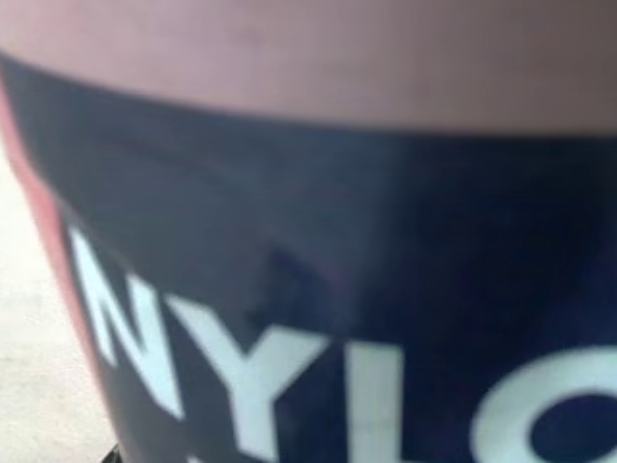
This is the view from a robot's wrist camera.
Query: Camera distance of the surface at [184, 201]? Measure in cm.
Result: 4.5 cm
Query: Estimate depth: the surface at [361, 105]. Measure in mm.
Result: 40 mm
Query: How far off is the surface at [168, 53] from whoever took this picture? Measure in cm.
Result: 4.2 cm
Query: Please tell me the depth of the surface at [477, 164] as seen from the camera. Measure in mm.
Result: 40 mm
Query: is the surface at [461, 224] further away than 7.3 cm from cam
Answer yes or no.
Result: no
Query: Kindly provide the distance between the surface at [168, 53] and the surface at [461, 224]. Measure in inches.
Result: 0.7 in
